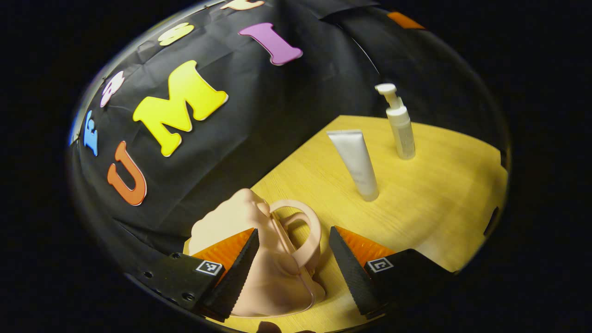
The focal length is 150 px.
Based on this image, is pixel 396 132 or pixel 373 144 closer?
pixel 396 132

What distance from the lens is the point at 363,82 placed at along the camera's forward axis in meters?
0.608

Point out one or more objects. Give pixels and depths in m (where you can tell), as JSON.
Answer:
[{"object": "wooden table", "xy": [430, 203]}, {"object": "white pump bottle", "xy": [400, 125], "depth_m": 0.208}, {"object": "loop handle", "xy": [305, 226]}, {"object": "silver-white tube", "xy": [356, 162], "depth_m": 0.188}, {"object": "black cloth wall", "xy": [259, 120], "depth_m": 0.537}, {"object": "small peach-pink suitcase", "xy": [273, 273]}]

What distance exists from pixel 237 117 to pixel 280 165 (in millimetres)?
278

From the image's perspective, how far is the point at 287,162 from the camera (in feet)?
1.854

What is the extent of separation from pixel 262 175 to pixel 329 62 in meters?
0.704

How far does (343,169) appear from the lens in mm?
362

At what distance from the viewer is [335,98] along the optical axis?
0.607 metres

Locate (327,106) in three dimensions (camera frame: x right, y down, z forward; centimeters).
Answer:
(14.9, -32.5, 61.0)

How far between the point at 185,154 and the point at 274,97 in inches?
17.68

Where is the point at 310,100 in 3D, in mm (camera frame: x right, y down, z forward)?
(64, -336, 574)

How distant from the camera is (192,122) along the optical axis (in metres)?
0.442

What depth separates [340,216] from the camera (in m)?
0.262

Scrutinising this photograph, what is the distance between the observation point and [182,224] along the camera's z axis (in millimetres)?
551

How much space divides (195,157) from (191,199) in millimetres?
226

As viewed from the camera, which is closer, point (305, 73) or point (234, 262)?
point (234, 262)

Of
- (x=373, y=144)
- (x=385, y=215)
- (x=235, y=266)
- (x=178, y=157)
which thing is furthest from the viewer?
(x=178, y=157)

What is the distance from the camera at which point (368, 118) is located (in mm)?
477
